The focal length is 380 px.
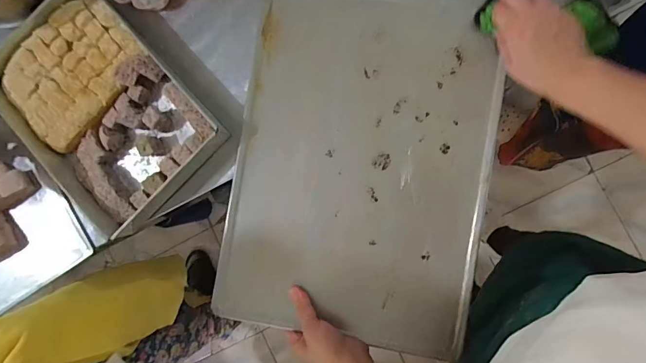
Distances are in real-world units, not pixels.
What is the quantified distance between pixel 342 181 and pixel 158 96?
303 millimetres

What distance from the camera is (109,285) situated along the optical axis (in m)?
0.64

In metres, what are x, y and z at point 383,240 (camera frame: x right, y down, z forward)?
(0.080, 0.077, 0.486)

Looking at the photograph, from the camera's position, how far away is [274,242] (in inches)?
19.83

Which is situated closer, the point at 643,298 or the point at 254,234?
the point at 643,298

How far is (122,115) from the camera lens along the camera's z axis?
54.9 cm

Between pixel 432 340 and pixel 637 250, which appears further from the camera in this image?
pixel 637 250

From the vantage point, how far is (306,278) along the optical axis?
19.59 inches

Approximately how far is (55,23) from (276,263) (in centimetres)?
45.1

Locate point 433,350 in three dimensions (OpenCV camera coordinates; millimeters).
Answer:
(139, 212, 464)

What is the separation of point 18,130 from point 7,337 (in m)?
0.27

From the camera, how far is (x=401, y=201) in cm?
48.1

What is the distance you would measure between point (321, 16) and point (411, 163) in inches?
8.95

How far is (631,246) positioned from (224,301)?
1.22 metres

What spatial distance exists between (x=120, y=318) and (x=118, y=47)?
436 mm

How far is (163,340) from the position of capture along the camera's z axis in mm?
734

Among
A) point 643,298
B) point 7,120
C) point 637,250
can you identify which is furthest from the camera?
point 637,250

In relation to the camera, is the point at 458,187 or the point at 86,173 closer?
the point at 458,187

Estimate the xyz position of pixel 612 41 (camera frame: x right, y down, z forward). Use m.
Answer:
(0.353, -0.171, 0.427)

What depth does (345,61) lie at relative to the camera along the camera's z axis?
19.43 inches

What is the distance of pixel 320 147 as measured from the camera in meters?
0.50

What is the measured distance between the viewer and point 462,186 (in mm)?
461

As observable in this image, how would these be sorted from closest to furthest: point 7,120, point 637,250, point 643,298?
point 643,298 → point 7,120 → point 637,250
